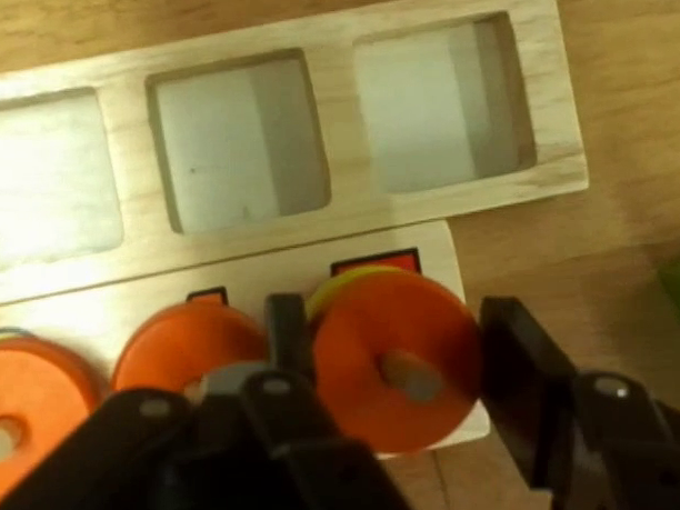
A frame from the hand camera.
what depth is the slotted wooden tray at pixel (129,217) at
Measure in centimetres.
Depth: 18.7 centimetres.
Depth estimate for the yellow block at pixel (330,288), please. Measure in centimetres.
About 17.8 centimetres from the camera.
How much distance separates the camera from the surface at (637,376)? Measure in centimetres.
Depth: 21.7 centimetres.
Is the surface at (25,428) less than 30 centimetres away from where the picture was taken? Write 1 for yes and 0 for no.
1
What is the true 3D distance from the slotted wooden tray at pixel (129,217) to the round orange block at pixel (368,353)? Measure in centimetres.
Roughly 6.5 centimetres in a straight line.
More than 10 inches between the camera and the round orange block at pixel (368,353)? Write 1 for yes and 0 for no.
0
